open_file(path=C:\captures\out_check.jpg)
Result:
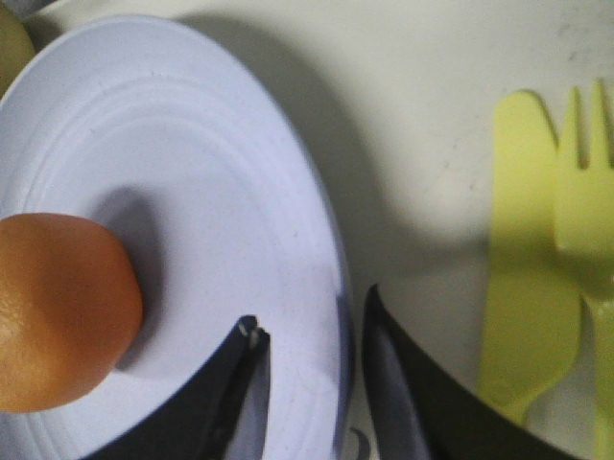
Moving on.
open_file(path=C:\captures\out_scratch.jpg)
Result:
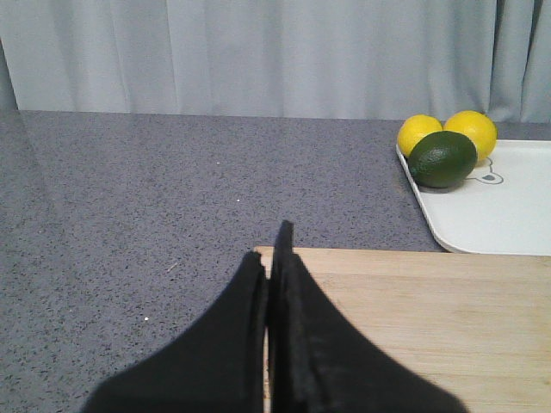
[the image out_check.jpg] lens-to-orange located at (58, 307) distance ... 15.5 cm
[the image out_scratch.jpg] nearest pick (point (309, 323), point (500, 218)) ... point (309, 323)
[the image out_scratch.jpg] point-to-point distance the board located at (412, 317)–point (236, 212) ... 23.1 cm
